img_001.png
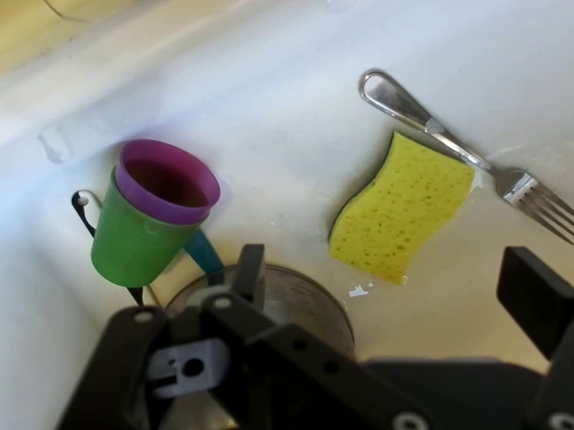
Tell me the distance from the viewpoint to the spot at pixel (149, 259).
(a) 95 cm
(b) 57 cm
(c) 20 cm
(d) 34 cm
(d)
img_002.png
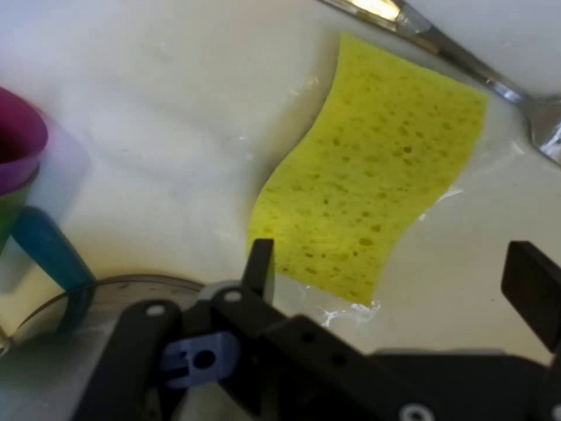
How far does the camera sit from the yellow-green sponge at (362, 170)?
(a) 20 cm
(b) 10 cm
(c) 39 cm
(a)
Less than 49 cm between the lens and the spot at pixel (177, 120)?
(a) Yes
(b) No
(a)
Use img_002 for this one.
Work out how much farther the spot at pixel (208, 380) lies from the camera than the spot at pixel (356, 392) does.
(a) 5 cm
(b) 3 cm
(a)
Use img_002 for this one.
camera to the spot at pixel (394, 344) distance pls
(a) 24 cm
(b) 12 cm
(a)
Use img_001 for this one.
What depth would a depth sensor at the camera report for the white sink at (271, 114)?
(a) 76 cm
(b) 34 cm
(b)
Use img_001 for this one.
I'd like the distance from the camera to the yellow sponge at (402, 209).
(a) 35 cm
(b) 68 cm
(a)
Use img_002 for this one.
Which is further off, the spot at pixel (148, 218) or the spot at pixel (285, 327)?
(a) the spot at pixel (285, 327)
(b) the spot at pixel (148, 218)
(b)
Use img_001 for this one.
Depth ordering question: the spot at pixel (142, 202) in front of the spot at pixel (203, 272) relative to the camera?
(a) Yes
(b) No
(a)
